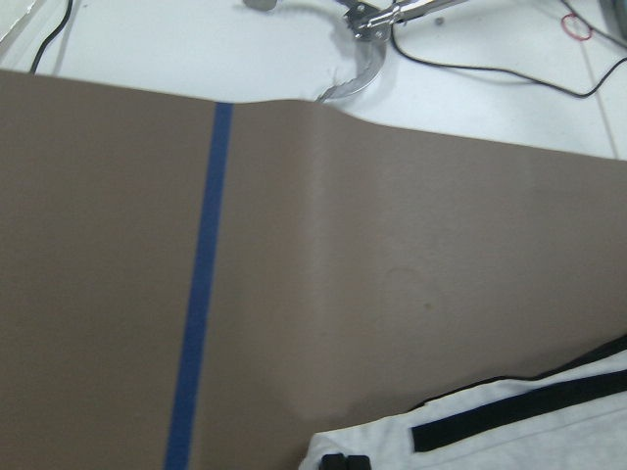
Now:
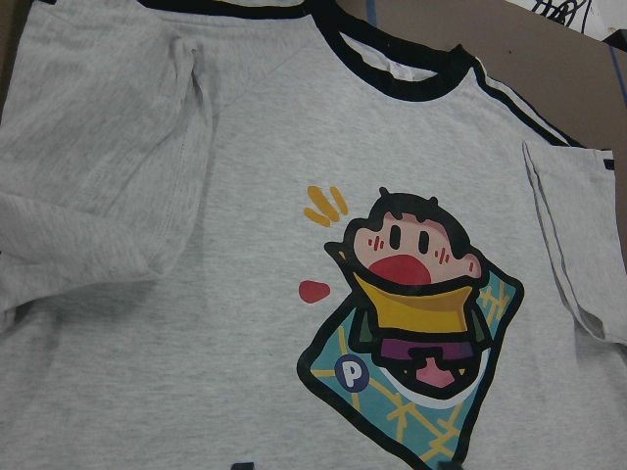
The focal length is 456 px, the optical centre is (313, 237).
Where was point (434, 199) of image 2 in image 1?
out of view
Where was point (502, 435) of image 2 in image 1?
out of view
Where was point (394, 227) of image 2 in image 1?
out of view
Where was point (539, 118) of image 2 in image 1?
out of view
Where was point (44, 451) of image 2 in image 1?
out of view
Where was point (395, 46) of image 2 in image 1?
out of view
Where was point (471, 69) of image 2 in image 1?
out of view
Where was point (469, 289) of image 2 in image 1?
out of view
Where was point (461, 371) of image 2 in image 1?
out of view
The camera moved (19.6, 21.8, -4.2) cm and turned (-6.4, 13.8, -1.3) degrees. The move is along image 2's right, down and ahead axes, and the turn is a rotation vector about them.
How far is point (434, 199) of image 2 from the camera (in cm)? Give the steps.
In image 1: out of view, so can't triangulate
Estimated depth ≈ 38.8 cm
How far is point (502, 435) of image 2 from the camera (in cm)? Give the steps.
In image 1: out of view, so can't triangulate
Estimated depth ≈ 34.4 cm
